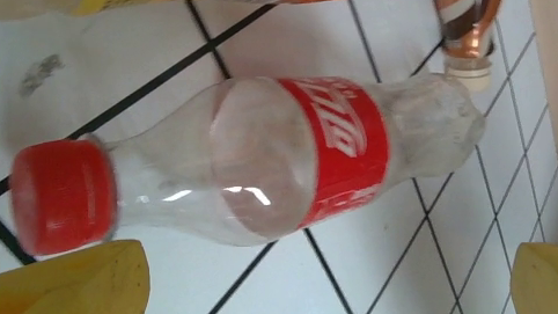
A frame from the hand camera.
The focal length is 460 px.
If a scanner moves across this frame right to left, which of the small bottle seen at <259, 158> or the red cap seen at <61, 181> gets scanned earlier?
the small bottle
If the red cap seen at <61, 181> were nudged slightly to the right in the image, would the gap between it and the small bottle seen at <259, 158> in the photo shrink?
yes
